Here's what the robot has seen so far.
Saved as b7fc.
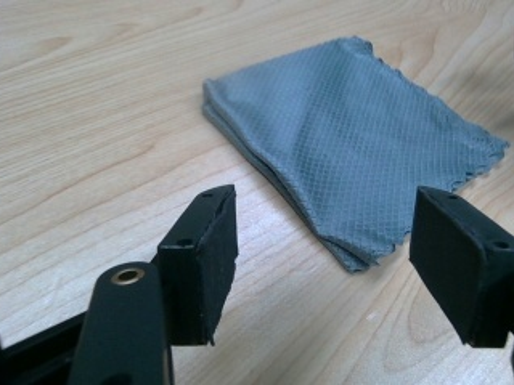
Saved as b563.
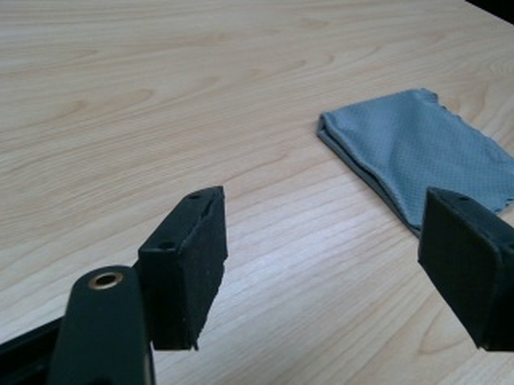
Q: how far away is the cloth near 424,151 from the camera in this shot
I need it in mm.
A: 229mm
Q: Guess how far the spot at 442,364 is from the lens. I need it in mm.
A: 140mm
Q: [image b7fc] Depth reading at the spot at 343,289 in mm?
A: 128mm
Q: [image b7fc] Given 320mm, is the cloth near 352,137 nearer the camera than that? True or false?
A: true
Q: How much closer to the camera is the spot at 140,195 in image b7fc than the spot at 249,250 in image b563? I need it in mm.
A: 23mm
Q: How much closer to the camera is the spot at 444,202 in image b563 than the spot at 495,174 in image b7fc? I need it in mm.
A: 90mm
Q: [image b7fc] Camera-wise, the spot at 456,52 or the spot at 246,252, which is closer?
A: the spot at 246,252
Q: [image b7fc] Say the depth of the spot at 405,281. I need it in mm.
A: 132mm
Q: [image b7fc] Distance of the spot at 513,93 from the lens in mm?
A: 220mm
